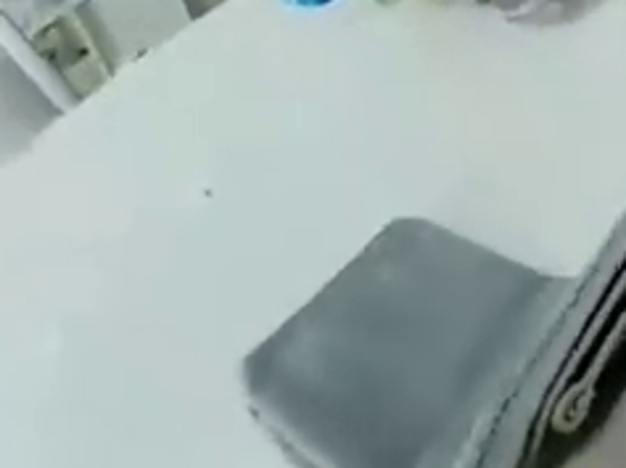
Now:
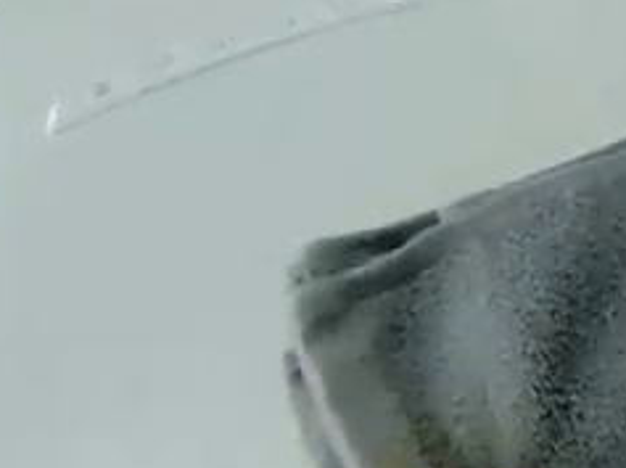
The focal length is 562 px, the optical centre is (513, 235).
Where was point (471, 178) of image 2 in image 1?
[276, 301]
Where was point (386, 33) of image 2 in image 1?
[214, 223]
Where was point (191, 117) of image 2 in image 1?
[134, 319]
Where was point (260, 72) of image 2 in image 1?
[158, 278]
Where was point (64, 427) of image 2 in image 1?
out of view
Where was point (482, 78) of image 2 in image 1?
[269, 237]
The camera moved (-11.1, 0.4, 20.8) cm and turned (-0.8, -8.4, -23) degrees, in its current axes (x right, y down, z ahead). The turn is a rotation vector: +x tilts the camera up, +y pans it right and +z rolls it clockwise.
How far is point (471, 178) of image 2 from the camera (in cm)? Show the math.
In image 1: (276, 301)
Lens distortion: too large to triangulate
Depth by eye ~ 21.7 cm
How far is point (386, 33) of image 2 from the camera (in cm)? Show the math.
In image 1: (214, 223)
Lens distortion: too large to triangulate
Depth by eye ~ 30.6 cm
